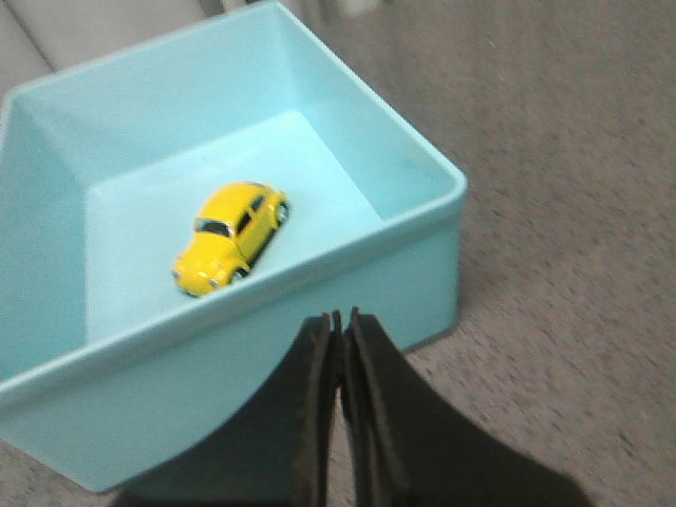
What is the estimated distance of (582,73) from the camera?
470 millimetres

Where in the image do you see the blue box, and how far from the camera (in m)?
[412, 170], 0.283 m

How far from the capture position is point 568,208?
351 mm

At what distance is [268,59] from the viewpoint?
478mm

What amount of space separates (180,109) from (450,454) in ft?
1.507

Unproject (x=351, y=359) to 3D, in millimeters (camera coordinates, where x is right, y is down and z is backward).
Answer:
(3, 27, -109)

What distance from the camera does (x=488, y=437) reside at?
0.070 metres

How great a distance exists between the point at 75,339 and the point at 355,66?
0.395m

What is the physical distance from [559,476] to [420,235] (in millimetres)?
176

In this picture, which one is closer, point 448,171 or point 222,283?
point 448,171

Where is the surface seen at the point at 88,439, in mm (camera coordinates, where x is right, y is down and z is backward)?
(-114, 96, -238)

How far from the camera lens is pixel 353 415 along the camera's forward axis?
104mm

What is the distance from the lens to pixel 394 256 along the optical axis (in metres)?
0.237

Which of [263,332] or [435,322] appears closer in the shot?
[263,332]

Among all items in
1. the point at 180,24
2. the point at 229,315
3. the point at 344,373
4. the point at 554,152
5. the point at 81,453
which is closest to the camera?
the point at 344,373

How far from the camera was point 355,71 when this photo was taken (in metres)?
0.565

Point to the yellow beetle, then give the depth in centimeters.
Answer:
[229,238], 34.7 centimeters

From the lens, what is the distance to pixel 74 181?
0.463 metres

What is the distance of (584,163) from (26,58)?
0.569m
